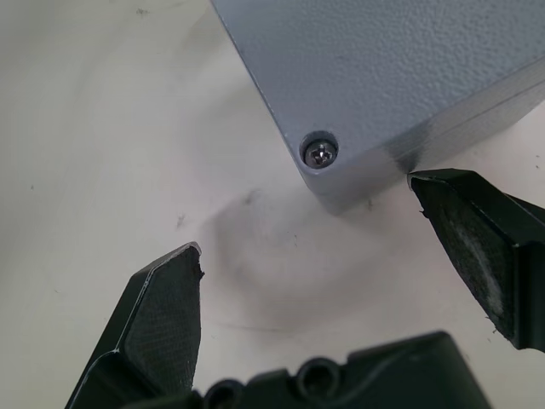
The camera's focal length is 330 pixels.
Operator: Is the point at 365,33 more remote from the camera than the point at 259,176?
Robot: No
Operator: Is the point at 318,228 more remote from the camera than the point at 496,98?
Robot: Yes
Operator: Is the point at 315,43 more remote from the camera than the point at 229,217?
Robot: No
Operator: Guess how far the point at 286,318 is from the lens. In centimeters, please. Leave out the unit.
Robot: 10.5
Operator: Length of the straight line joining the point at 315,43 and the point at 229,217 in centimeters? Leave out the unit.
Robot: 6.6
